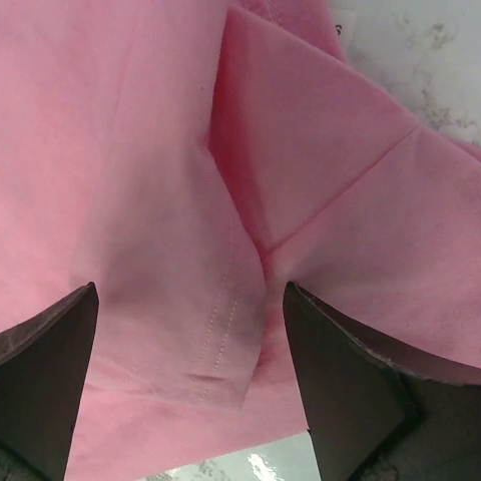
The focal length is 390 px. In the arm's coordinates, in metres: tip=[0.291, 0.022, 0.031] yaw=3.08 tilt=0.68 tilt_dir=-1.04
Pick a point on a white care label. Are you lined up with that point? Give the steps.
White care label: at (344, 19)
Where the gripper would land, going straight down: (190, 295)
Gap right in the picture ~ 0.044 m
Gap up in the picture ~ 0.094 m
Picture right, in the arm's axes = (cos(yaw), sin(yaw)) = (cos(3.08), sin(3.08)) = (-0.998, 0.062)
Picture up, in the arm's axes = (-sin(yaw), cos(yaw)) = (-0.062, -0.998)
Move = gap right * picture right + gap up * picture up = 0.044 * (-0.998, 0.062) + 0.094 * (-0.062, -0.998) = (-0.050, -0.091) m
Target = tip + move = (0.291, 0.022) + (-0.050, -0.091) = (0.241, -0.069) m
Length of the move = sqrt((-0.050)**2 + (-0.091)**2) = 0.104 m
Lined up (within 0.02 m)? 0.104 >= 0.02, so no
